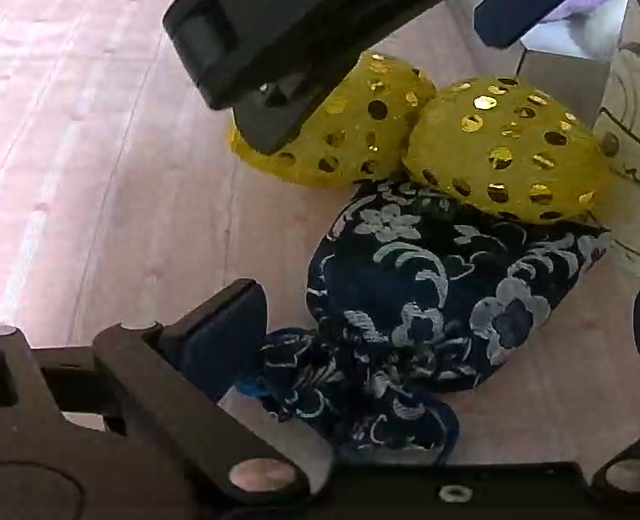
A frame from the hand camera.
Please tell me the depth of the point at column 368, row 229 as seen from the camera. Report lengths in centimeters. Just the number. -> 16.8
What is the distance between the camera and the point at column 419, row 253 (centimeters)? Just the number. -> 15.9
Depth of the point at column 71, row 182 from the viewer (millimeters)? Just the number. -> 215
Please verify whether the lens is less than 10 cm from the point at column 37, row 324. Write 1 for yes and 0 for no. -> 0
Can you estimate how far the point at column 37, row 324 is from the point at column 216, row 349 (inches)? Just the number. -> 3.3
